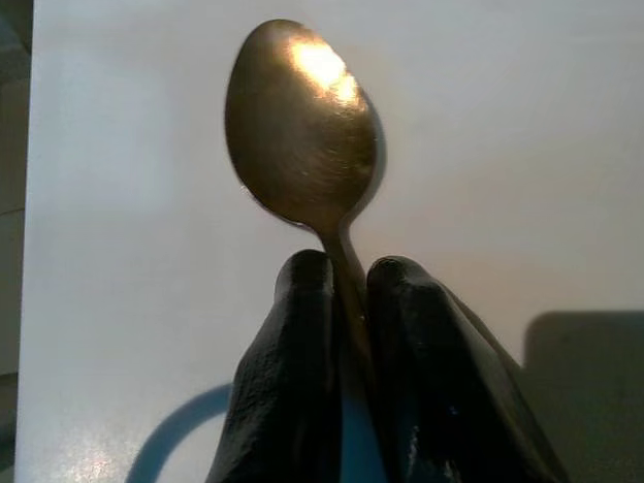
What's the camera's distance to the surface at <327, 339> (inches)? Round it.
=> 3 inches
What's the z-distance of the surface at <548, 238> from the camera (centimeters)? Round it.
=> 10 centimeters
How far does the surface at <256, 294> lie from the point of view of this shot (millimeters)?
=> 101 millimeters
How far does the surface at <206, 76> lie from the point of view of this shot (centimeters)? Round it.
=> 12 centimeters
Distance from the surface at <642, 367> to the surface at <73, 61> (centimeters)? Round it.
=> 18 centimeters
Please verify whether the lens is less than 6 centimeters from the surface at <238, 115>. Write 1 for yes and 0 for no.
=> 0
